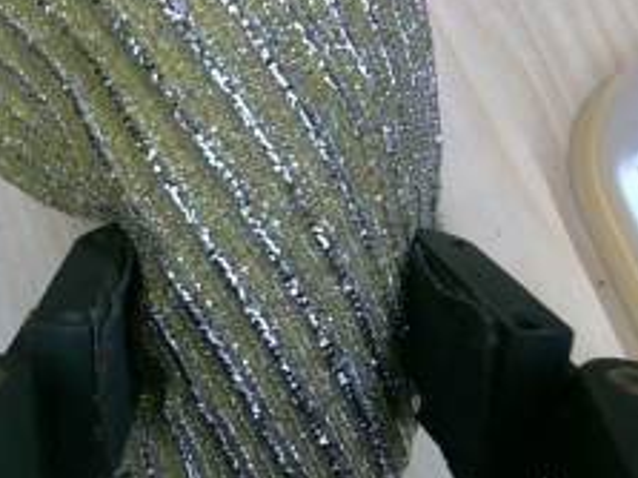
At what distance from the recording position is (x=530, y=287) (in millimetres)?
180

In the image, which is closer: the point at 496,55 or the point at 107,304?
the point at 107,304

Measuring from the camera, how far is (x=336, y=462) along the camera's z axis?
8.7 centimetres

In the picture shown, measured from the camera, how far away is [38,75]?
0.255 ft

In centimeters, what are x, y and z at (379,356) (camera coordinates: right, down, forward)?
(0.8, 1.6, 9.0)

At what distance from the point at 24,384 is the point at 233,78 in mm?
43

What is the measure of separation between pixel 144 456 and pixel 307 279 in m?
0.036

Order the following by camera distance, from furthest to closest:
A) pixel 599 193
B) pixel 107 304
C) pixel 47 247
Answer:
pixel 599 193
pixel 47 247
pixel 107 304

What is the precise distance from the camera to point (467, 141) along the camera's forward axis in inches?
7.15

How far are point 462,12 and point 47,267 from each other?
5.34 inches

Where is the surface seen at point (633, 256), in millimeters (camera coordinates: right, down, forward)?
(80, 4, 178)

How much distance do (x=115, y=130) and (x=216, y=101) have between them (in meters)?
0.013

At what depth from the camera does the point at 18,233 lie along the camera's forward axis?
14.4cm

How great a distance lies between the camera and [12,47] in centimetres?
7.7

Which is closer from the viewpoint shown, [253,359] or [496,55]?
[253,359]

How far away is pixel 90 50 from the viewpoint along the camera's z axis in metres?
0.074

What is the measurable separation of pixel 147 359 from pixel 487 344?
1.74 inches

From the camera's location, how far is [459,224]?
177mm

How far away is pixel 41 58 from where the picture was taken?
7.6 centimetres

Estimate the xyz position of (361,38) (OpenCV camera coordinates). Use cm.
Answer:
(0.5, -2.7, 8.5)

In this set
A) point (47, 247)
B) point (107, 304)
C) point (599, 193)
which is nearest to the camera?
point (107, 304)

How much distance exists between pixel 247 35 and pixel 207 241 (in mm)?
26

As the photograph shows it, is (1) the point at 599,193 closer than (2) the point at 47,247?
No
